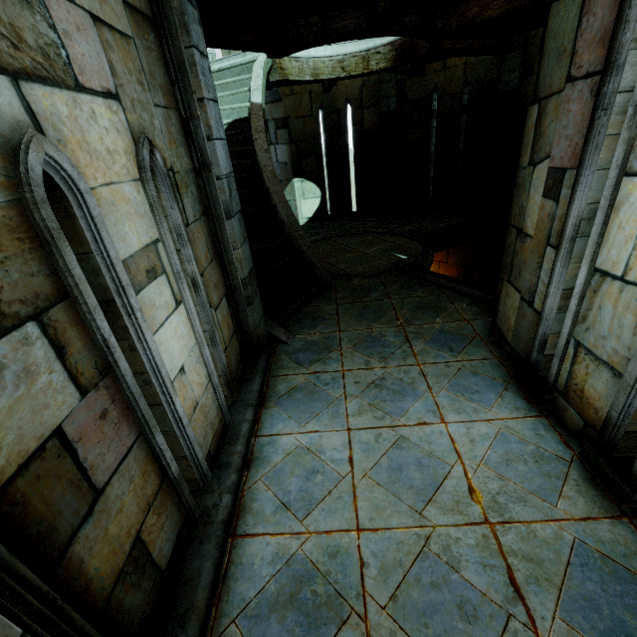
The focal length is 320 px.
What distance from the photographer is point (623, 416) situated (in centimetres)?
229

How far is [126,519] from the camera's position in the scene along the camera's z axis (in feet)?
5.66

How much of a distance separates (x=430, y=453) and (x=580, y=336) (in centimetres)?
159

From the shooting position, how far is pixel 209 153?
3.15 metres

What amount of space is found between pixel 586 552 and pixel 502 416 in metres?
1.18

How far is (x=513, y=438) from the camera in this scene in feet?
9.45

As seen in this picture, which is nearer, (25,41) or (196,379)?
(25,41)

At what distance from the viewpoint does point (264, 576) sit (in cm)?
216

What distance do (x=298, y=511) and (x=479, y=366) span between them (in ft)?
8.54

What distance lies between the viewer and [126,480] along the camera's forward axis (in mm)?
1753

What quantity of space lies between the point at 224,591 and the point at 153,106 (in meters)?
3.49

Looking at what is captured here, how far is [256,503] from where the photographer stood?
2613 mm

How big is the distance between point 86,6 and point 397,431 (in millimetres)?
3747

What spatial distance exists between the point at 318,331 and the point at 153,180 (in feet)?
9.99

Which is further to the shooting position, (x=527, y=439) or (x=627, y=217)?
(x=527, y=439)

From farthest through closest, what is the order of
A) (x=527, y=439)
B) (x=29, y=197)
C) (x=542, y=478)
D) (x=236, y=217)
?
(x=236, y=217) > (x=527, y=439) > (x=542, y=478) > (x=29, y=197)

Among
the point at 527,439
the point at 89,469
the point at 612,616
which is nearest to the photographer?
the point at 89,469

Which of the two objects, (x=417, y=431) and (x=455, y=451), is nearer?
(x=455, y=451)

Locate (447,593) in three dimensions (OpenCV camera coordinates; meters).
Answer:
(0.80, 1.70, 1.97)

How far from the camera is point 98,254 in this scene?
1692 millimetres

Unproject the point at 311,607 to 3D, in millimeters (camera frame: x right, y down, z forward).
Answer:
(-47, 1802, 1985)

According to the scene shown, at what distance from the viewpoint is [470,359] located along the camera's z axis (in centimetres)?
391

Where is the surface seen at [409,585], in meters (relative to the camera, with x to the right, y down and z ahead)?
(0.58, 1.70, 2.03)
